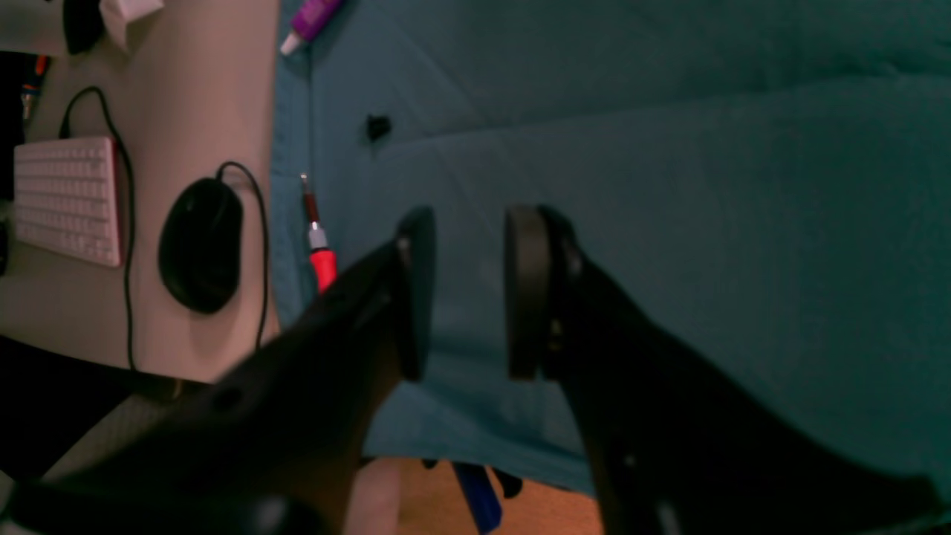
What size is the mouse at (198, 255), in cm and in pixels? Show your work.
True size: about 10.3 cm
Opposite edges: (196, 311), (203, 179)
Apparent size = sqrt((203 - 196)^2 + (311 - 179)^2) = 132 px
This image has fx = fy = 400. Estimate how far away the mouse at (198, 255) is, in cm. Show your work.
Distance from the camera = focal length * true size / apparent size = 400 * 10.3 / 132 = 31.2 cm
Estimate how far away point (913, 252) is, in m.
0.149
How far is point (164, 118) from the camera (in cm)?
36.8
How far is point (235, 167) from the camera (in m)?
0.322
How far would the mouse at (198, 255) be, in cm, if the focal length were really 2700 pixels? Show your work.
Distance from the camera = focal length * true size / apparent size = 2700 * 10.3 / 132 = 210.7 cm
